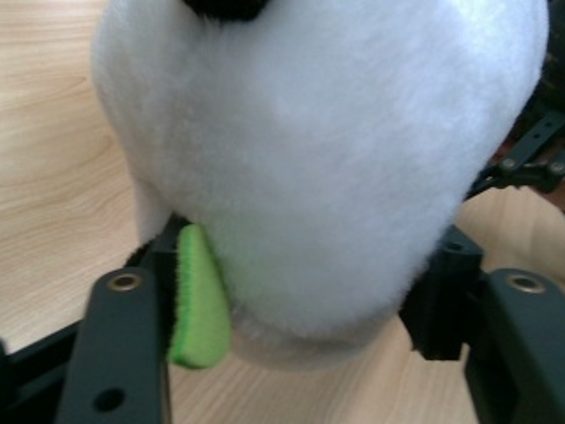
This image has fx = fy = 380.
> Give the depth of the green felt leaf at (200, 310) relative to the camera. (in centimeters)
Around 7.4 centimeters.
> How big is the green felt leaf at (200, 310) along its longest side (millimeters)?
Around 27 millimeters.
